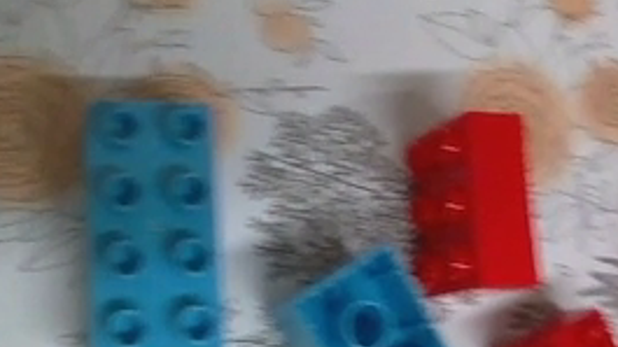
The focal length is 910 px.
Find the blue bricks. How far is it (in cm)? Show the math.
Location: (155, 227)
Opposite edges: (87, 232), (218, 229)
Size in pixels = √((218 − 87)² + (232 − 229)²) = 131 px
Actual size ≈ 3.1 cm
Depth = focal length × actual size / size in pixels = 910 × 3.1 / 131 = 21.5 cm
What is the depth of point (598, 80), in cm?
30.2
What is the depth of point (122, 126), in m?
0.220
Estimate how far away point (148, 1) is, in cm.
25.1
